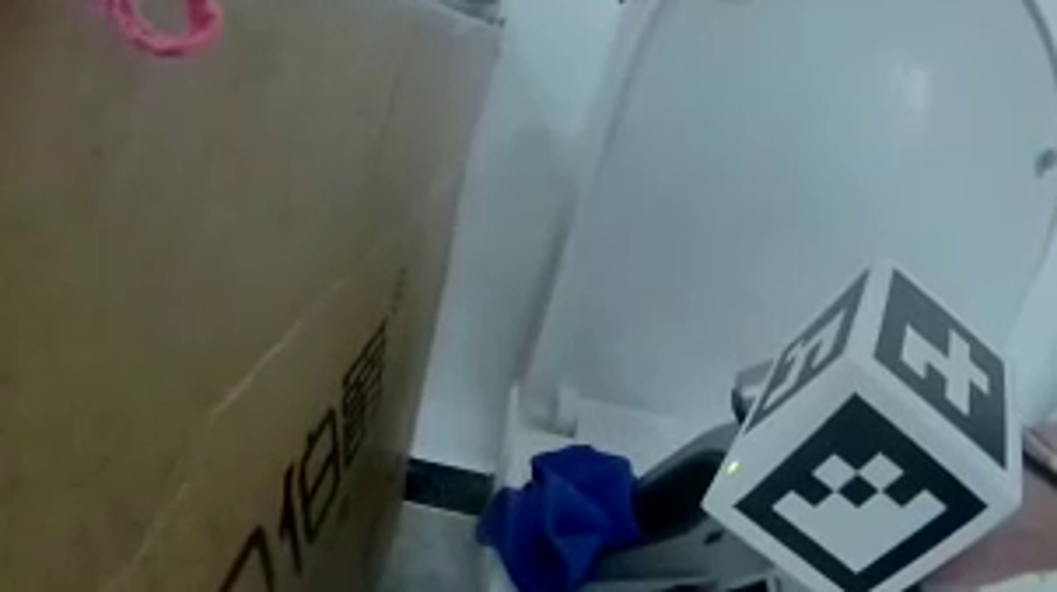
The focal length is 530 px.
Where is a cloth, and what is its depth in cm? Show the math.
Position in the image: (554, 527)
Endpoints: (533, 476), (599, 558)
Size in the image = sqrt((599 - 533)**2 + (558 - 476)**2) = 105 px
Physical size ~ 5.1 cm
Distance from the camera = focal length * physical size / size in the image = 530 * 5.1 / 105 = 25.7 cm
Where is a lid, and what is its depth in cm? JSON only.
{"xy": [834, 96], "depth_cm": 29.8}
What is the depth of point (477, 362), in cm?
66.3
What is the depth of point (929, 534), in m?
0.128
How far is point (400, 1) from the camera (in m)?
0.189
